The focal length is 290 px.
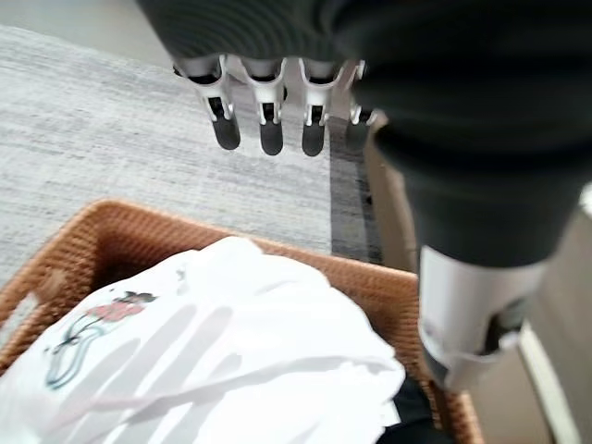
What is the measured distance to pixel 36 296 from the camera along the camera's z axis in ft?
0.782

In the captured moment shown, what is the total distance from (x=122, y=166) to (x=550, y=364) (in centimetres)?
82.2

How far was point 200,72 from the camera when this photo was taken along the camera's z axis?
103mm

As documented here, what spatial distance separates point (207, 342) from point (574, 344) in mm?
333

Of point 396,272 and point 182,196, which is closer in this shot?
point 396,272

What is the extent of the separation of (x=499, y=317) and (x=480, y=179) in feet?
0.141

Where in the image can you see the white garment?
(232, 341)

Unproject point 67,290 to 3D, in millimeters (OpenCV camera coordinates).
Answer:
(-230, 51, 278)

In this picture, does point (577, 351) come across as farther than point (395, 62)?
Yes

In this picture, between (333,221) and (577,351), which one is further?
(333,221)

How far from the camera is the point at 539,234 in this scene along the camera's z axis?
0.064 meters

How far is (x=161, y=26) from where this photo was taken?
7.3 cm

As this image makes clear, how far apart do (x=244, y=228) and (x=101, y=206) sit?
362mm

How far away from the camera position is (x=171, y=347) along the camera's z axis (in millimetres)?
184

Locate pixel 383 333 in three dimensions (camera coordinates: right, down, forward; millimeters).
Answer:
(106, 124, 373)

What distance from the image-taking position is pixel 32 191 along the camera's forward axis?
1.823 ft

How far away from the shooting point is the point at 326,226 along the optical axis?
0.730 metres

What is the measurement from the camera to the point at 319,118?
0.159 m
